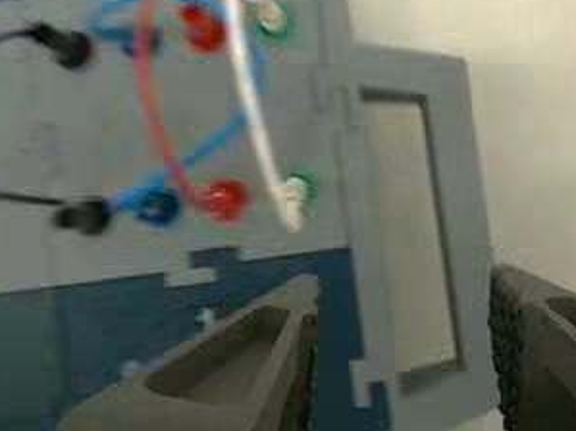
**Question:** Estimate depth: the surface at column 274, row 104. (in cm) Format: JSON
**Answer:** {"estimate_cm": 27.6}

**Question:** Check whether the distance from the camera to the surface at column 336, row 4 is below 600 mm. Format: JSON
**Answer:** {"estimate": true}

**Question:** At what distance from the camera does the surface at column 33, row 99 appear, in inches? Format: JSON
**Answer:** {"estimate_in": 11.2}

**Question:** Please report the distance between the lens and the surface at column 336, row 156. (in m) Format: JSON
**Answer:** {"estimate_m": 0.274}

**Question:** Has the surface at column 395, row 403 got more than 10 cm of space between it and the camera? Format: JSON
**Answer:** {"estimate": true}

